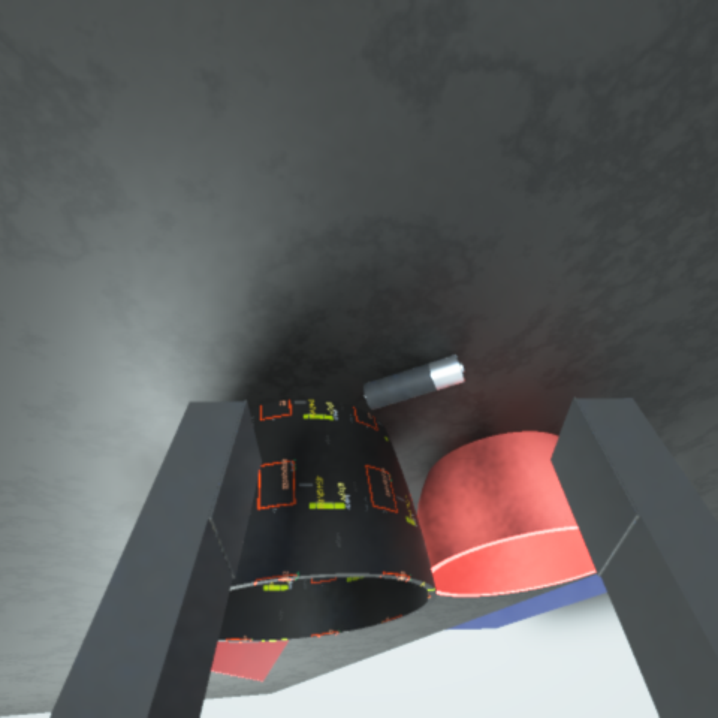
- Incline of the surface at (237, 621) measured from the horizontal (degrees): 88 deg
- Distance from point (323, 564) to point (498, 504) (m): 0.120 m
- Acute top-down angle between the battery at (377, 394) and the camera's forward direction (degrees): 74 deg
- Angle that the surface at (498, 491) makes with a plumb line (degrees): 8 deg
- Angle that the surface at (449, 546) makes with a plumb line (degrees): 0 deg
